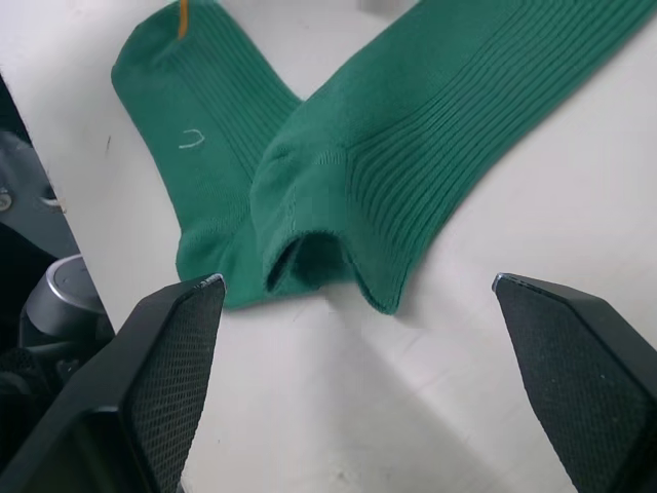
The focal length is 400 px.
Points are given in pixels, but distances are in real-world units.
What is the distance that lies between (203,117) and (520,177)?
0.476 ft

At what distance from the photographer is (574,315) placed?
71mm

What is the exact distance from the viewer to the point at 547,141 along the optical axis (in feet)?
0.45

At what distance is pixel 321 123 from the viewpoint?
15.4 cm

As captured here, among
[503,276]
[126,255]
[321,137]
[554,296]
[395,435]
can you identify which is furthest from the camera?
[126,255]

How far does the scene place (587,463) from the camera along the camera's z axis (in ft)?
0.22

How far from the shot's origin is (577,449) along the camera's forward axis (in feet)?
0.23

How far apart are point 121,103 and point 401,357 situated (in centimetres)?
21.1

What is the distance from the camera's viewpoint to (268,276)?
14.4 centimetres

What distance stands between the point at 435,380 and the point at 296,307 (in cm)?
5.4

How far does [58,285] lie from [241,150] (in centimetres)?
27.5

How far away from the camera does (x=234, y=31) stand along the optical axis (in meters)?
0.21

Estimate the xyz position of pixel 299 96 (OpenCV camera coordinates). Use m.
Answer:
(-0.012, -0.070, 0.184)

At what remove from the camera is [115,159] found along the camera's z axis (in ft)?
0.71

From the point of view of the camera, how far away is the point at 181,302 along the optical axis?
7.5cm

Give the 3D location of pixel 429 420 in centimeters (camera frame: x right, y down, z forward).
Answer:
(3.2, 5.3, 12.2)

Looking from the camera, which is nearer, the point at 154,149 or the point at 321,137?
the point at 321,137

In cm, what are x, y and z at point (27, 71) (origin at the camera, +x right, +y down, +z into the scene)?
(-21.8, -12.9, 29.1)

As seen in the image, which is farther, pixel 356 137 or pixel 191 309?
pixel 356 137

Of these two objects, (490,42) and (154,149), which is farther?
(154,149)

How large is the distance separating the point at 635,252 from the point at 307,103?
0.13 metres

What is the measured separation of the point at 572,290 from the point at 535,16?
0.12 metres

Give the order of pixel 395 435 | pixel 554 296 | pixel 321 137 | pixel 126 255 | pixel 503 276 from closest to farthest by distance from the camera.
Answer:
pixel 554 296 < pixel 503 276 < pixel 395 435 < pixel 321 137 < pixel 126 255
